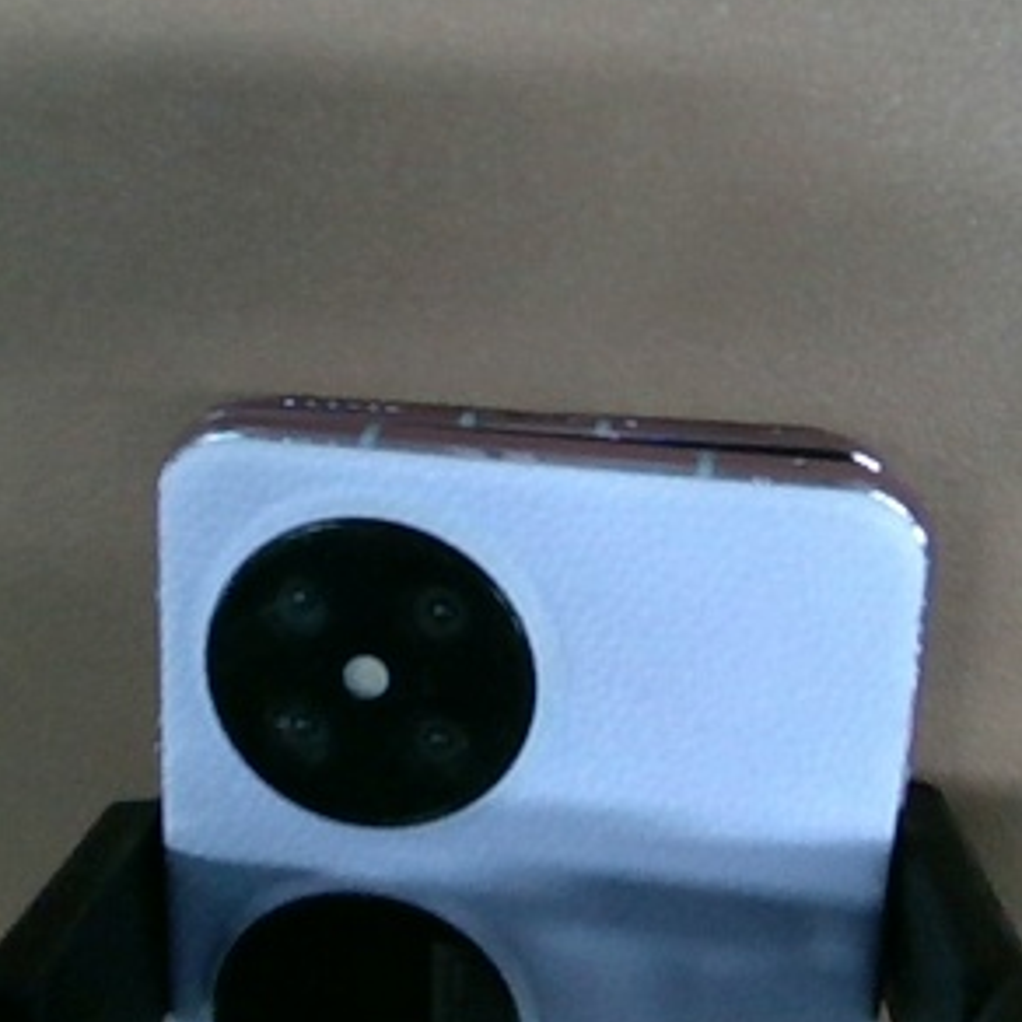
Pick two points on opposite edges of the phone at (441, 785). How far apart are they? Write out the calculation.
True size ~ 7.1 cm
Edge pixels: (166, 785), (901, 785)
Apparent size = 901 - 166 = 735 px
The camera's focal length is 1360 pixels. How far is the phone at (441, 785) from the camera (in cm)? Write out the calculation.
Distance from the camera = focal length * true size / apparent size = 1360 * 7.1 / 735 = 13.1 cm
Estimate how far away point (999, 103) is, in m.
0.126
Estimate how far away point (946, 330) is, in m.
0.131
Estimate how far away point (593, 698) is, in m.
0.127
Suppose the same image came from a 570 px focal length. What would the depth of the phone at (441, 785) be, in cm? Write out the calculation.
Distance from the camera = focal length * true size / apparent size = 570 * 7.1 / 735 = 5.5 cm
